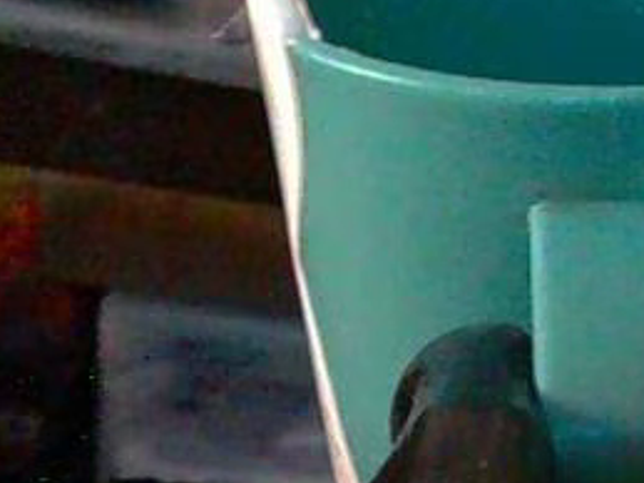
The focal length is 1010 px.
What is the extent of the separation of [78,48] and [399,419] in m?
0.51

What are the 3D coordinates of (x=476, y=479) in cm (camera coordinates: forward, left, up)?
(6.7, -1.0, -1.6)

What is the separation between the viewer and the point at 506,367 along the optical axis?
0.08 metres

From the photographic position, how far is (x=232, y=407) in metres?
1.04

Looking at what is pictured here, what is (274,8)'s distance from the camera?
121 mm

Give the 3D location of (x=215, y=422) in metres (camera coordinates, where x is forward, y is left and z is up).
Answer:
(1.015, 0.104, -0.179)

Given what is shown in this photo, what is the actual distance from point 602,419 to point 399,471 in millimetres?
17

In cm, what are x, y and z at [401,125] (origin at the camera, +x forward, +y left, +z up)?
(9.9, -0.8, 1.1)

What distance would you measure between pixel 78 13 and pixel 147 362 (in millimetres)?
570

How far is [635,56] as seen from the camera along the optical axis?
166 mm

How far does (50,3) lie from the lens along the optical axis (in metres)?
0.59

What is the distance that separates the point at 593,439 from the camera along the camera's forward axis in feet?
0.24

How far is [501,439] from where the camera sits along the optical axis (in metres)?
0.07

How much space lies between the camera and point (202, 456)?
97.1 centimetres

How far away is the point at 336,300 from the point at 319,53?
31 millimetres

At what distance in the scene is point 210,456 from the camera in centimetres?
97.2

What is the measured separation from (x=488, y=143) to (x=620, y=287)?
2.0 cm
